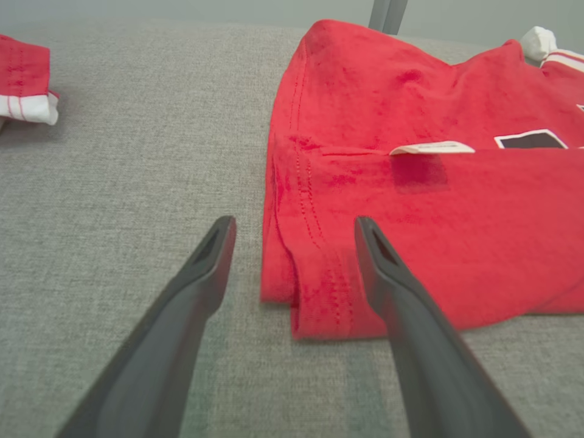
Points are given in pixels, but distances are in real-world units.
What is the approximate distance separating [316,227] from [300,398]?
62 mm

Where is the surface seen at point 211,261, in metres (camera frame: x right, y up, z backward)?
(-0.023, -0.012, -0.085)

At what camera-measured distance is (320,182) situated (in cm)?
14.0

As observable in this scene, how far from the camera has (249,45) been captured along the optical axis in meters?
0.237

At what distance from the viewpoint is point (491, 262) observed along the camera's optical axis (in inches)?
4.95

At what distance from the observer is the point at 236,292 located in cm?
11.4

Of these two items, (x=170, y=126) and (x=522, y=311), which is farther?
(x=170, y=126)

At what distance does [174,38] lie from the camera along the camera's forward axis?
236 millimetres

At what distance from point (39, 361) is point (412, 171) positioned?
0.555 feet

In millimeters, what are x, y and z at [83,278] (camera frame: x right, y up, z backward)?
(-79, -23, -111)

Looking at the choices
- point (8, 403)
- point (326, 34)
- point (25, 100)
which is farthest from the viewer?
point (326, 34)

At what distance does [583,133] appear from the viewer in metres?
0.182

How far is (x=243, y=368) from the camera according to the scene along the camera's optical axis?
100 millimetres

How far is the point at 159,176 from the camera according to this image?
0.463ft

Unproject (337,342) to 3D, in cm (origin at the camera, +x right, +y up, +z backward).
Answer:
(1.6, -4.4, -10.8)

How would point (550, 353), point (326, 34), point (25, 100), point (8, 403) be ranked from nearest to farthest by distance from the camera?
point (8, 403)
point (550, 353)
point (25, 100)
point (326, 34)

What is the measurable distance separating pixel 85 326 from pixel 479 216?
16.8 cm

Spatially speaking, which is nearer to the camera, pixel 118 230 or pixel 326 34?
pixel 118 230

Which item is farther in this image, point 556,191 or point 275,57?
point 275,57

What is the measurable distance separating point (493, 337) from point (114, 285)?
14.5cm

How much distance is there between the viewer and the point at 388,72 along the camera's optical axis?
0.609 ft

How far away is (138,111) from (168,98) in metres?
0.020

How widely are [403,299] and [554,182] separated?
0.454 feet
